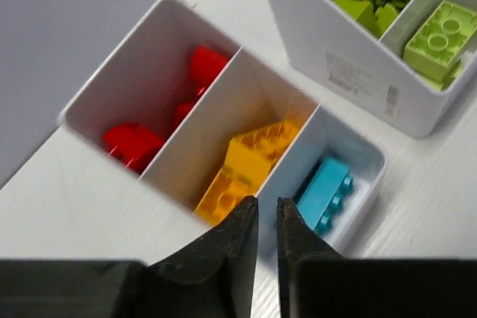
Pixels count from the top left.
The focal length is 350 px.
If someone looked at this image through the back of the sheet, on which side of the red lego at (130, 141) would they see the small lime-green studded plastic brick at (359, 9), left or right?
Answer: left
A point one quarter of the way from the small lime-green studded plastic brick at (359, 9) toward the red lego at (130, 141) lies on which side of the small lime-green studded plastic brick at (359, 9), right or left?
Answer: left
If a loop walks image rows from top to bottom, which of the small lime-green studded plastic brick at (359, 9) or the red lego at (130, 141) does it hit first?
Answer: the small lime-green studded plastic brick
